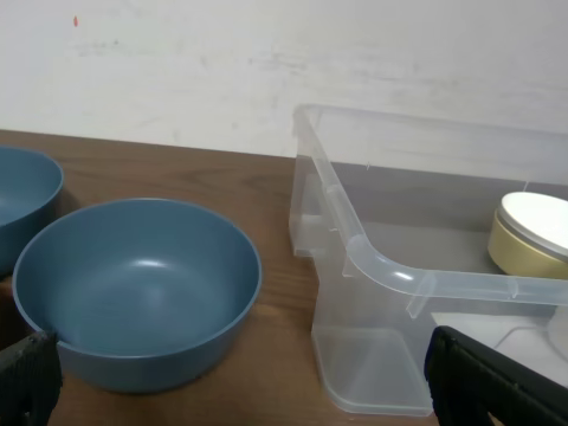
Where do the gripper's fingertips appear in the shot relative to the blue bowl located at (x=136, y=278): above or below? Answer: below
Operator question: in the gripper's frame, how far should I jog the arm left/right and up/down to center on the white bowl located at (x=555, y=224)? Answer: right by 322 millimetres, down by 106 millimetres
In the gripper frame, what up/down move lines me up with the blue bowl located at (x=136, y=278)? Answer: down by 130 millimetres
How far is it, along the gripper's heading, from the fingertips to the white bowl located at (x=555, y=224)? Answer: 271 millimetres
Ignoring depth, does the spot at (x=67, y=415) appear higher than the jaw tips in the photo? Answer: no
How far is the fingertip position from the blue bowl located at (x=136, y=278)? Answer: 262 millimetres
